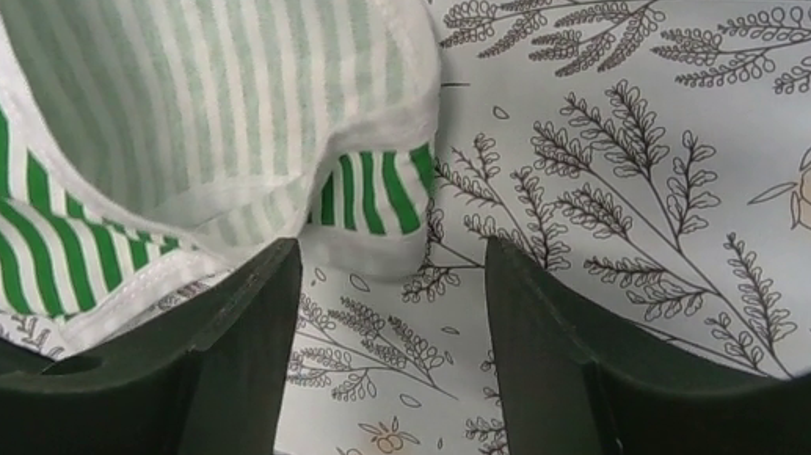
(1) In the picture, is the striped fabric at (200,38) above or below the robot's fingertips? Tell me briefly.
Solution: In the picture, the striped fabric at (200,38) is above the robot's fingertips.
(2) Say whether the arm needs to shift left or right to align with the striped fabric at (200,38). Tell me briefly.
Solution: It's left for the striped fabric at (200,38).
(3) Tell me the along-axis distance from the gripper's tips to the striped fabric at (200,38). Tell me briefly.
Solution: About 63 millimetres.
